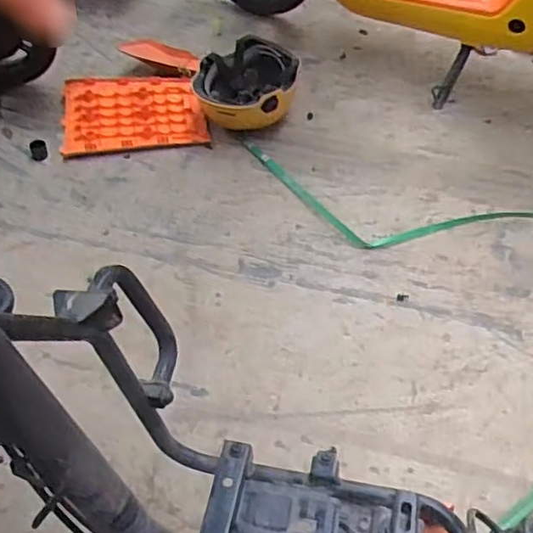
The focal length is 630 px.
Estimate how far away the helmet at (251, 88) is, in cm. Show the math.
Endpoints: (191, 81), (296, 81)
True size ≈ 24.6 cm
Apparent size = 296 − 191 = 105 px
Distance from the camera = focal length × true size ÷ apparent size = 630 × 24.6 ÷ 105 = 147.6 cm
